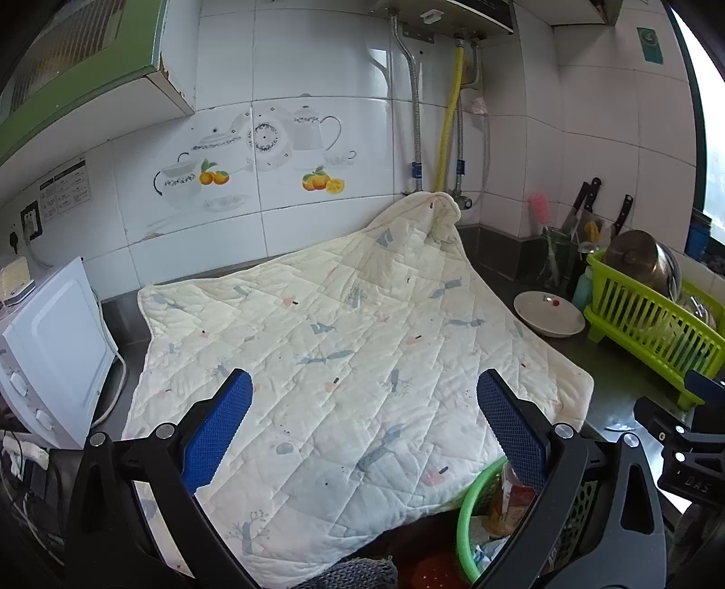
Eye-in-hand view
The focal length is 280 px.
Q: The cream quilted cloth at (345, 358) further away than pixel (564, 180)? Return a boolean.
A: false
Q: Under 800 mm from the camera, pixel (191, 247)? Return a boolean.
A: true
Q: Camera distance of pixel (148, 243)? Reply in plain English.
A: The range from the camera to pixel (148, 243) is 471 mm.
